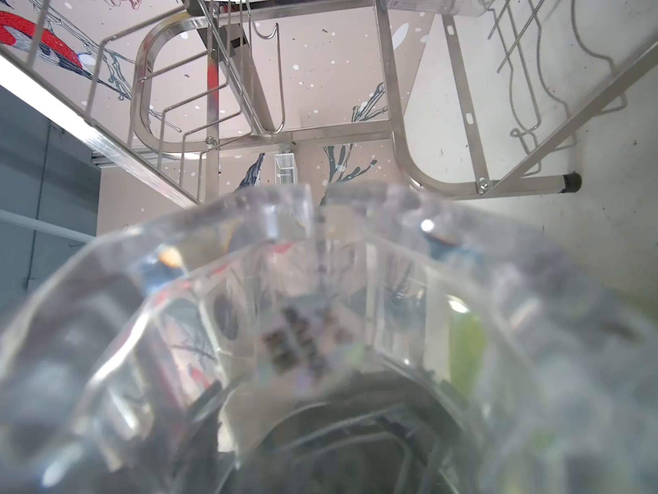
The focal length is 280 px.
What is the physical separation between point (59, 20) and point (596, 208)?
86.0 cm

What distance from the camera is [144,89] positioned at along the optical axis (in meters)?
0.29

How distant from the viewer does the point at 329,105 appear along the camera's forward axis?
0.76 meters

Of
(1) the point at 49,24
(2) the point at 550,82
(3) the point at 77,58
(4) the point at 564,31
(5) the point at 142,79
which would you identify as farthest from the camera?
(3) the point at 77,58

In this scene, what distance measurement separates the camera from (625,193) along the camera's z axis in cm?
19.6

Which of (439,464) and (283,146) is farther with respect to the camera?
(283,146)

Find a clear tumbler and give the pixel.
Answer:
(327, 333)

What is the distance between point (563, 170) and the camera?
249 millimetres

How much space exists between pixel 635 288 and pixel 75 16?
872mm

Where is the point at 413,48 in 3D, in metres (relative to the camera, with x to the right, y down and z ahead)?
(0.187, -0.413, 0.604)

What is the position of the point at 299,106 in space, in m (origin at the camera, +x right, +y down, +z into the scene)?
(-0.081, -0.361, 0.757)

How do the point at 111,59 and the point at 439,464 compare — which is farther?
the point at 111,59

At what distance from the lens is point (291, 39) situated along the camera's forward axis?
581mm

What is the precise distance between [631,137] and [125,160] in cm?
32.9

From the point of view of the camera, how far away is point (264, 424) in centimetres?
7.7

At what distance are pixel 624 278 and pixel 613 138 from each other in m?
0.10

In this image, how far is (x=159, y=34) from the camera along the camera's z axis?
0.31 m

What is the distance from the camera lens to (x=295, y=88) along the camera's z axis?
70.1 centimetres
